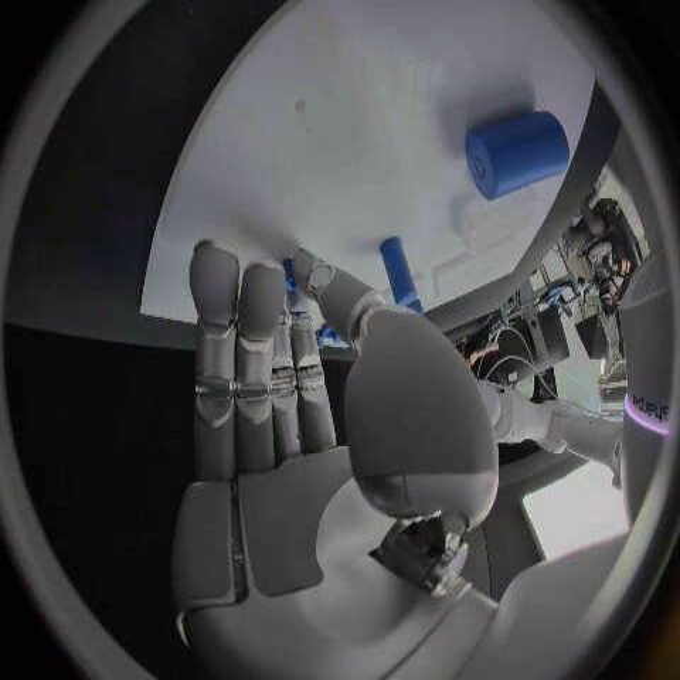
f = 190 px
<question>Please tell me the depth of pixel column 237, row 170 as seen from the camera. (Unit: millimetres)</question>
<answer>Roughly 68 millimeters.</answer>
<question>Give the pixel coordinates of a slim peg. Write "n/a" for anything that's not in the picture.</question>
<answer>column 400, row 271</answer>
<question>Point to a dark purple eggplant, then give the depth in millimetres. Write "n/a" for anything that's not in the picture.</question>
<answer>n/a</answer>
